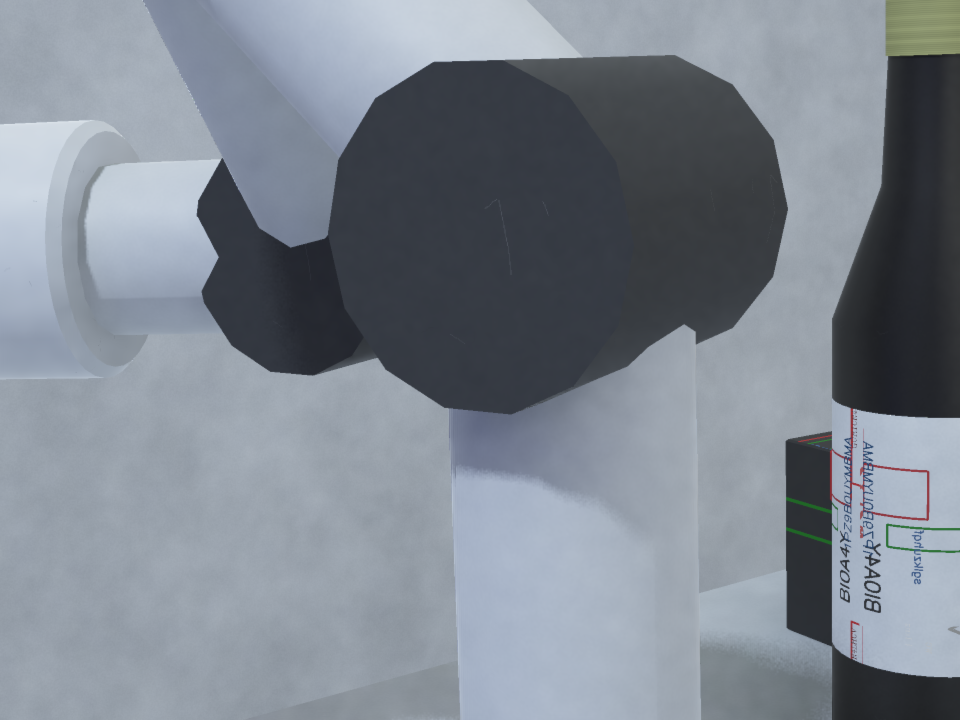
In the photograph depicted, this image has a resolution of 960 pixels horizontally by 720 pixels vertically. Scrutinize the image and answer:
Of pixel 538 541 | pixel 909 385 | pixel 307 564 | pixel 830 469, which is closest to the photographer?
pixel 538 541

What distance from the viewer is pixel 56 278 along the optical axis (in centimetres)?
42.8

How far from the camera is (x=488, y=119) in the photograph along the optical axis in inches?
11.00

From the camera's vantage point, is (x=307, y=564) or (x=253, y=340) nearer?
(x=253, y=340)

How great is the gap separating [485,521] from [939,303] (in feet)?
0.683

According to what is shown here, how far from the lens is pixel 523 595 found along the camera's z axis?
11.94 inches

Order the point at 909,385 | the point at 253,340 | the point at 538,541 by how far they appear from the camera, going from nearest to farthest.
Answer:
the point at 538,541 < the point at 253,340 < the point at 909,385

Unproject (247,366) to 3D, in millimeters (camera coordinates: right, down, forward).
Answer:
(-123, 3, 893)

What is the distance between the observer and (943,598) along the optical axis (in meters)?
0.477

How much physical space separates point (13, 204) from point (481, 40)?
177 mm

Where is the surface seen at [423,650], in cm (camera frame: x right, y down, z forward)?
(-3.3, 16.8, 98.2)

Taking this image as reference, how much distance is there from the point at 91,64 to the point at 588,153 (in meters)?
0.600

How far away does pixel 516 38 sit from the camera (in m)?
0.302

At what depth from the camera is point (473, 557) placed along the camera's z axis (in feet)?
1.019

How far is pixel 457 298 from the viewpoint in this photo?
0.946 feet

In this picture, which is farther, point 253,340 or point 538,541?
point 253,340

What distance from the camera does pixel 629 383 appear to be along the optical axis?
0.296 m

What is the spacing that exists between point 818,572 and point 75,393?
1.292 feet

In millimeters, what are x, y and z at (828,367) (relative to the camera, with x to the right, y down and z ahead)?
(237, 5, 1153)

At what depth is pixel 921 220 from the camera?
0.471 meters

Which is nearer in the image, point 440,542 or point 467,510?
point 467,510

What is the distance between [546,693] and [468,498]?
0.038 metres

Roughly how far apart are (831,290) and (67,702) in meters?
0.576
